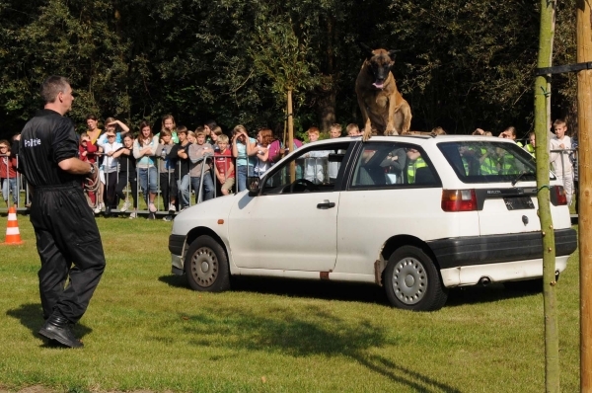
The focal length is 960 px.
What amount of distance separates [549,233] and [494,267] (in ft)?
15.5

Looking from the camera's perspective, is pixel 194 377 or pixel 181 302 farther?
pixel 181 302

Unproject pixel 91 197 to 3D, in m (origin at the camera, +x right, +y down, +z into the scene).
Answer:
(-4.44, 0.03, 20.77)

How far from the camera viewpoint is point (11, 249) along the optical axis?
50.3 ft

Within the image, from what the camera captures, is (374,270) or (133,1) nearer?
(374,270)

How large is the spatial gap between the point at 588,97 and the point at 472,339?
12.2 ft

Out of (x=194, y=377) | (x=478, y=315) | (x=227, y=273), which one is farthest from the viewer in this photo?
(x=227, y=273)

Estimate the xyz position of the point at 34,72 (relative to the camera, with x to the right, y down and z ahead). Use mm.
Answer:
(-10556, -4990, 38594)

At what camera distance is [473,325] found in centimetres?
877

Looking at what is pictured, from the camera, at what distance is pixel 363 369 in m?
7.01

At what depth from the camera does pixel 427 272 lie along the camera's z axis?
9398 millimetres

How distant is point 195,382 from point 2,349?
2.19m

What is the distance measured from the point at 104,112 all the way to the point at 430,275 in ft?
102

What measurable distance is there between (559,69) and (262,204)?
253 inches

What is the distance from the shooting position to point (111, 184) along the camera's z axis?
2042 centimetres

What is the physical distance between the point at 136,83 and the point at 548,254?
3499cm

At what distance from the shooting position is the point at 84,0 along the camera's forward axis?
36.9 meters

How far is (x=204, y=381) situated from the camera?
6.66 metres

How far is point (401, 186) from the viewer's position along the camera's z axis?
973 centimetres

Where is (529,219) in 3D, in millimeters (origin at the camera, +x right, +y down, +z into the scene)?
(2373, 236, 9742)

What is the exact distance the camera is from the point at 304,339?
26.9ft

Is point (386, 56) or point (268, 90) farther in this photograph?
point (268, 90)

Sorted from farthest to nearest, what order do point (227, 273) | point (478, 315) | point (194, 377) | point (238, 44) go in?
point (238, 44)
point (227, 273)
point (478, 315)
point (194, 377)
